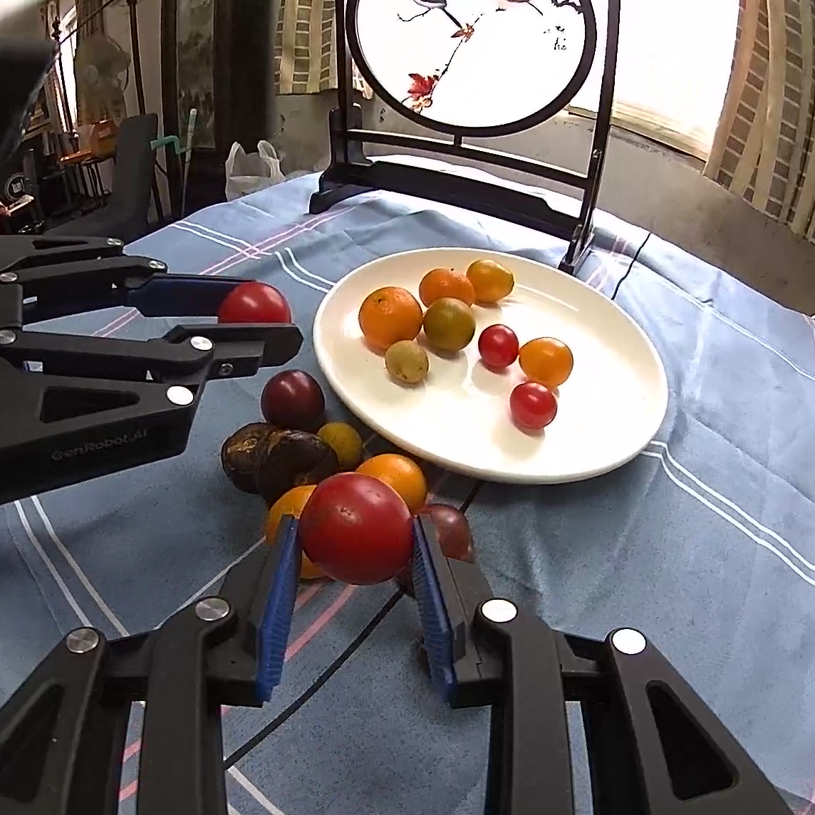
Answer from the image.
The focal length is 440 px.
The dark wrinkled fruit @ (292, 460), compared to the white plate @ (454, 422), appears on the left side in the image.
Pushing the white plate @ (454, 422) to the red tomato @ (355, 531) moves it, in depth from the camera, closer
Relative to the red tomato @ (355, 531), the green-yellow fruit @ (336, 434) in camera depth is farther.
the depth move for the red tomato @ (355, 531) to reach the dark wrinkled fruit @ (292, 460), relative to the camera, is farther
